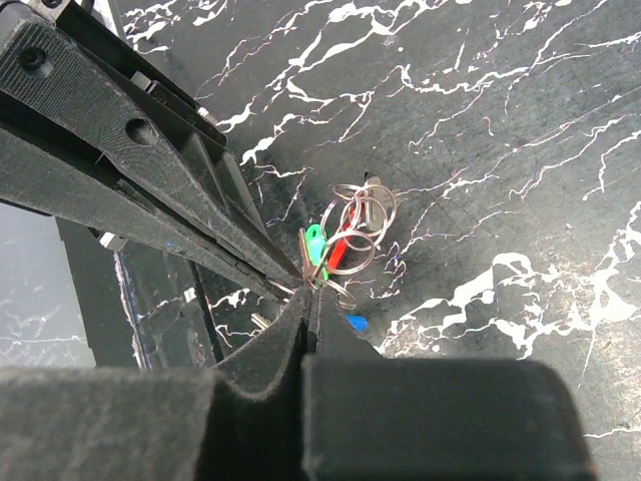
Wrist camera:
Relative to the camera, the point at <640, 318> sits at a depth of 217 millimeters.
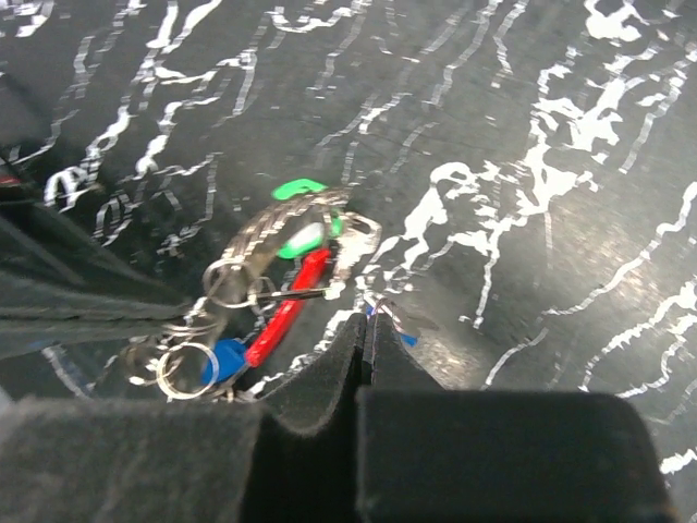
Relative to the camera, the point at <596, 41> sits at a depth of 232 millimeters.
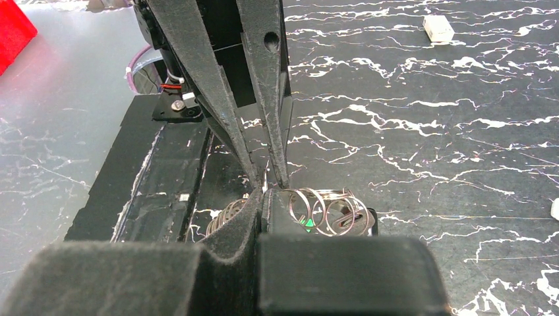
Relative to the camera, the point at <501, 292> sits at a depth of 232 millimeters.
